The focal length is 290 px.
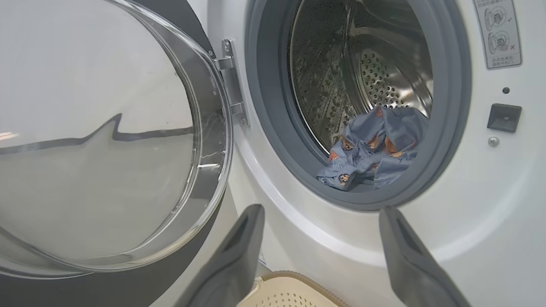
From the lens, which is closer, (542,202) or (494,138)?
(542,202)

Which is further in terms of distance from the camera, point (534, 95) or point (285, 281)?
point (285, 281)

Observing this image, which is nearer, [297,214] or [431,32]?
[431,32]

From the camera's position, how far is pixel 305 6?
48.7 cm

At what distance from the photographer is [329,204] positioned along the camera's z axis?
46.2cm

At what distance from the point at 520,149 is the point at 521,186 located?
0.106 feet

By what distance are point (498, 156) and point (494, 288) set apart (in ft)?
0.474

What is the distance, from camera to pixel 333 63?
2.460 ft

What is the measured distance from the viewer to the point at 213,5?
0.491 meters

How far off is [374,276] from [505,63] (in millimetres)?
320

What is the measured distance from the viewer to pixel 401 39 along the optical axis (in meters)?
0.661

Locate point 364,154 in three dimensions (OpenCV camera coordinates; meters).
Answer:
(0.157, 0.001, 0.490)

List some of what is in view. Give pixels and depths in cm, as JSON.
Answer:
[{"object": "drum", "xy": [361, 60], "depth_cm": 76.2}]

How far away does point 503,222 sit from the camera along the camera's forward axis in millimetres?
239

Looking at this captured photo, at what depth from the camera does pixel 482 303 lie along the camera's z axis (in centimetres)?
27.8

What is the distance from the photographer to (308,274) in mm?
559

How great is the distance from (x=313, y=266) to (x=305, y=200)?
0.136 m

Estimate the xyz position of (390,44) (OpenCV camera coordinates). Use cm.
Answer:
(27.6, -25.8, 68.7)
